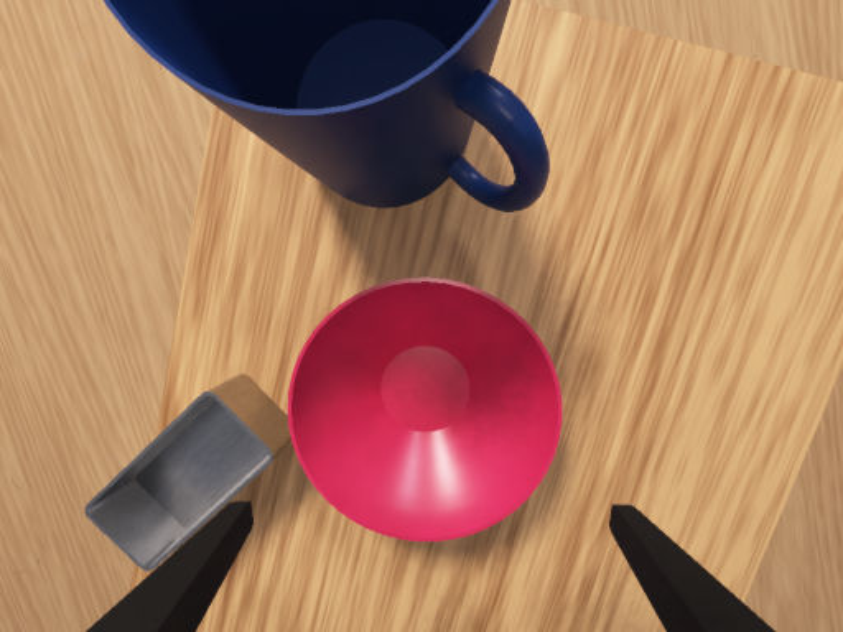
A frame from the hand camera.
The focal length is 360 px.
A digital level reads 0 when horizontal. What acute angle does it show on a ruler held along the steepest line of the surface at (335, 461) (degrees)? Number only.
49
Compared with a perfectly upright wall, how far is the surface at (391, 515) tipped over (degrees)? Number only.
36
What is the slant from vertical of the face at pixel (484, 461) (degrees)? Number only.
47
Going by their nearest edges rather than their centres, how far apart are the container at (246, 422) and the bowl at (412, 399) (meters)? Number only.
0.02
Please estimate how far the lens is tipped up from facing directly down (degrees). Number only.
7
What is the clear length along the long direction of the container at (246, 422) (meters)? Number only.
0.09
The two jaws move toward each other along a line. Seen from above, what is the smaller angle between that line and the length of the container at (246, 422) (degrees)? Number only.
42
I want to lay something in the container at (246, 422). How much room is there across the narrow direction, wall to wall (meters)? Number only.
0.04
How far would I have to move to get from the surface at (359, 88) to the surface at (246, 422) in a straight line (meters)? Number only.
0.17
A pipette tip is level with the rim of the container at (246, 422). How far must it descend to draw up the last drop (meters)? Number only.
0.03
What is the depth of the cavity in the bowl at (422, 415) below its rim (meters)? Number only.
0.04
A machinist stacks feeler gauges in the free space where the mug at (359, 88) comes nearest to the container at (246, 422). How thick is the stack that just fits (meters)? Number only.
0.11
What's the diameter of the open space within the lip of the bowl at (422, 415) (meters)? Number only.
0.12
